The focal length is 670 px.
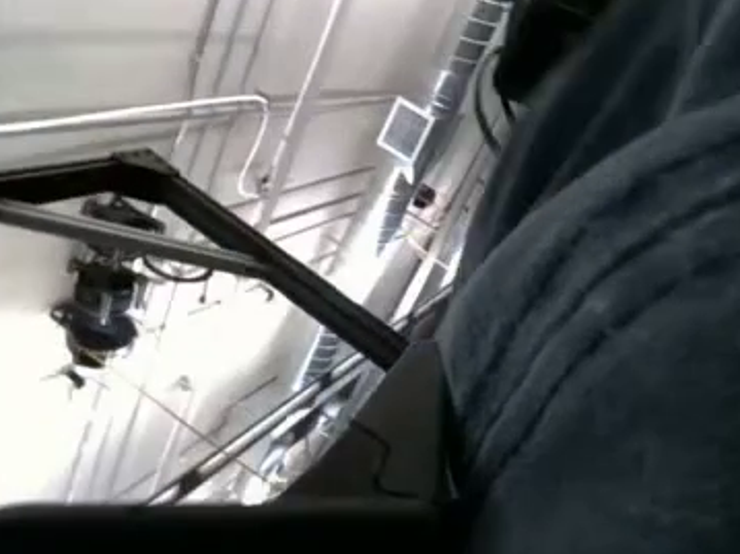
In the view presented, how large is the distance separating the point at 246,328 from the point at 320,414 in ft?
3.088

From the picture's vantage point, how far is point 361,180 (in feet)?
15.665

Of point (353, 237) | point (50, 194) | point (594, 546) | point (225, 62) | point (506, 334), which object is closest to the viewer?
point (594, 546)

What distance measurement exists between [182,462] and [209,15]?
112.47 inches

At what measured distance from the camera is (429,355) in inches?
3.86

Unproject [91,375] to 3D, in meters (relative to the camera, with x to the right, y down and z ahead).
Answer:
(-1.442, 0.513, 3.510)

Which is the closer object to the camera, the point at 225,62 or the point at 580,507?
the point at 580,507

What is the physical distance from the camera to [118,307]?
126.45 inches

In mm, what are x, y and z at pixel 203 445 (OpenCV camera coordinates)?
(-1084, 1100, 4407)

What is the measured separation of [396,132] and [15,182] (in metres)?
4.010

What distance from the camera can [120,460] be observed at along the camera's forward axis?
4126 millimetres

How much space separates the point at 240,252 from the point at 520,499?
0.748 meters

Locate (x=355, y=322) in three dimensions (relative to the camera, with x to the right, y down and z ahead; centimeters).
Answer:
(-1.5, 5.0, 74.7)

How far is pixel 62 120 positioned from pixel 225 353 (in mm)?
2210

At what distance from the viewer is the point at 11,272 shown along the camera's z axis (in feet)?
8.987

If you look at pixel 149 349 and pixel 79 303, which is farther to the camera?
pixel 149 349

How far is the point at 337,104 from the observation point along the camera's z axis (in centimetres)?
394.9

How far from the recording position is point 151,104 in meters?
2.857

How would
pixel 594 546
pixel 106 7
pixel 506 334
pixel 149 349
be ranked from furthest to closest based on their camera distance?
pixel 149 349 > pixel 106 7 > pixel 506 334 > pixel 594 546

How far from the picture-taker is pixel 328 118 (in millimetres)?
3975

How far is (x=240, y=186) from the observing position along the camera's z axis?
371.8cm

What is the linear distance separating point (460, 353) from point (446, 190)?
5.041 m
